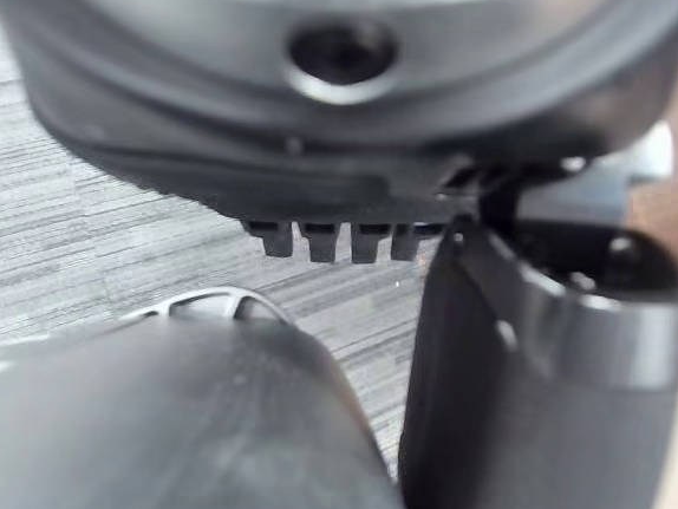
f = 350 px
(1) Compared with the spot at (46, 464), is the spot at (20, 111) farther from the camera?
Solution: Yes
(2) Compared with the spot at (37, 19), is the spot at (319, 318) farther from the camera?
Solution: Yes
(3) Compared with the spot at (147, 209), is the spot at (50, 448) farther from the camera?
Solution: No
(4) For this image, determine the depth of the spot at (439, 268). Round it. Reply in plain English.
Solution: Maybe 6 cm.
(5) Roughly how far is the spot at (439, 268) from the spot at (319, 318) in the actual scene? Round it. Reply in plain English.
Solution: roughly 58 cm
